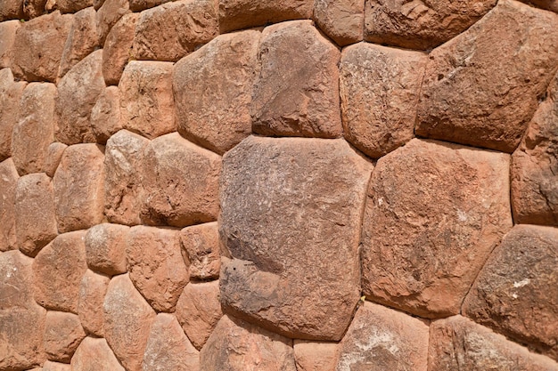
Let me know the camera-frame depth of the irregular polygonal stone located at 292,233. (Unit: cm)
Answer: 302.9cm
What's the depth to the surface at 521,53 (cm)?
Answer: 258.4cm
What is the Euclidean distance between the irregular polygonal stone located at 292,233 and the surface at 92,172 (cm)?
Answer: 129.0cm
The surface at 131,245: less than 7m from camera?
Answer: yes
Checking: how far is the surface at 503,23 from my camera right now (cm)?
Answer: 262.2cm
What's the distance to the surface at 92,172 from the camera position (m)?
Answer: 3.944m
